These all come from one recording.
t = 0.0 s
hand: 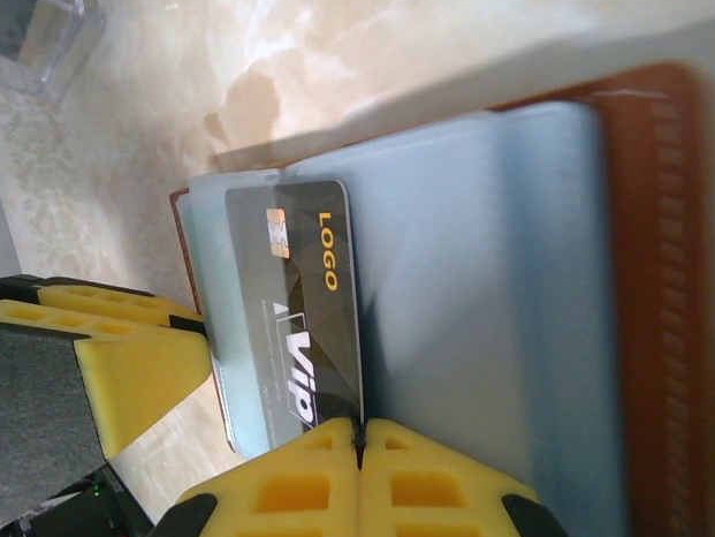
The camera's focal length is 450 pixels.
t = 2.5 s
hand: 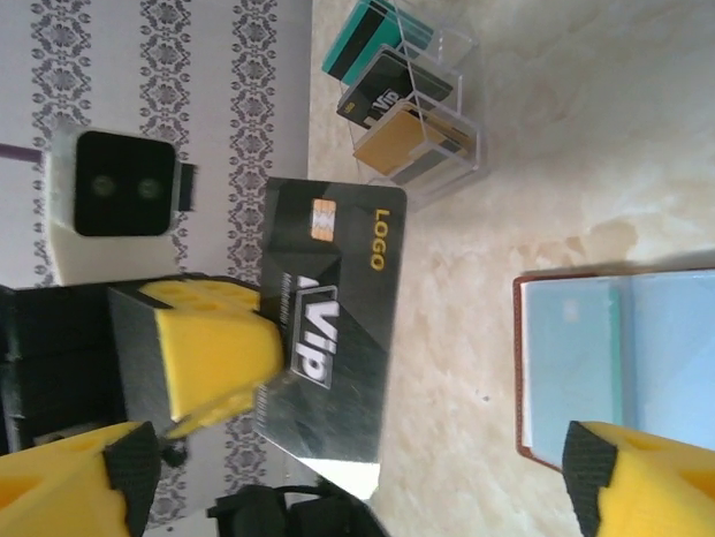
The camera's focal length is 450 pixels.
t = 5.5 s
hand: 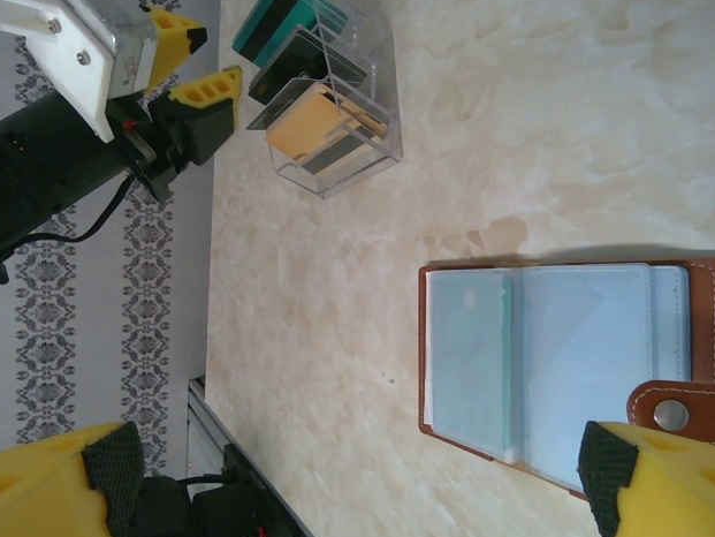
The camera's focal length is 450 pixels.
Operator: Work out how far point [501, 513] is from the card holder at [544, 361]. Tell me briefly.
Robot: It's about 0.093 m.
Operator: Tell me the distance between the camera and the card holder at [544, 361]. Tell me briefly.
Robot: Roughly 0.205 m from the viewpoint.
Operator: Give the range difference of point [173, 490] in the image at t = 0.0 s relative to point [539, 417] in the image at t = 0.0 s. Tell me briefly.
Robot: It's 0.217 m farther away.
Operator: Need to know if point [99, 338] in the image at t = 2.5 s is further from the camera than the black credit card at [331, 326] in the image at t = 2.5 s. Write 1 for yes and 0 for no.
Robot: 1
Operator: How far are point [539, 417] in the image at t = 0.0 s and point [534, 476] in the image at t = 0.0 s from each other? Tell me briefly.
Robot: Around 0.010 m.
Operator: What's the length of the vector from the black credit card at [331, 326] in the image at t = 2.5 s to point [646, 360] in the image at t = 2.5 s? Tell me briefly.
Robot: I get 0.143 m.
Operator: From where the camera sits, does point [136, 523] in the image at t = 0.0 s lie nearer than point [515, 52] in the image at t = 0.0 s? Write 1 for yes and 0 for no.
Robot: 0
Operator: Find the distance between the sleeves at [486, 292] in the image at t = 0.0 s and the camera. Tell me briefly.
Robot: Roughly 0.063 m.
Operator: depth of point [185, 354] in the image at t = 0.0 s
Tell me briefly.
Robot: About 0.141 m.
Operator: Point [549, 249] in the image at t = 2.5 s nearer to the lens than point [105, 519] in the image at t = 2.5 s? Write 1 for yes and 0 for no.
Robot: 0
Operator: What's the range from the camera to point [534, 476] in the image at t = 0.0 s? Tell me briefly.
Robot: Looks like 0.064 m.
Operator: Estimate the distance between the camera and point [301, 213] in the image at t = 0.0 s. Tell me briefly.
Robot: Looks like 0.088 m.
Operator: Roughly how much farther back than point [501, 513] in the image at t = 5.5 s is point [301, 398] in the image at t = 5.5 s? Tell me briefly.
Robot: Approximately 0.188 m.
